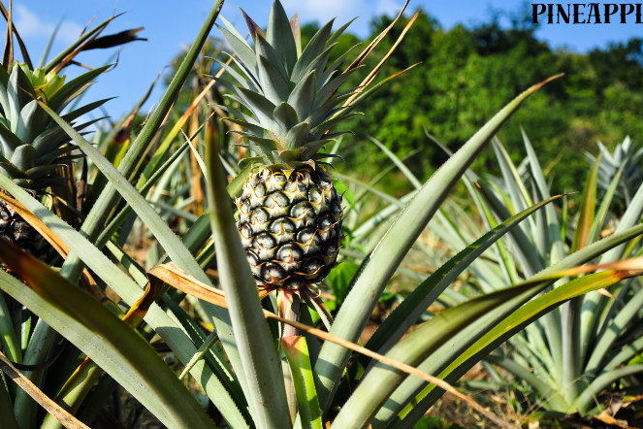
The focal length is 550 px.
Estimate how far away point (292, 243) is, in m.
0.565
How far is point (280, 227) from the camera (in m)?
0.567
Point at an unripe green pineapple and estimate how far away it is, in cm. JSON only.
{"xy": [288, 150], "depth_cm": 58.0}
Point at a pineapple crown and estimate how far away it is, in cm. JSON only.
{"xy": [285, 87], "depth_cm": 59.5}
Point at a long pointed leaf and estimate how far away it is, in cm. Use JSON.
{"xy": [400, 247], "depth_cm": 47.4}
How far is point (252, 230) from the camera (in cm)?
58.7
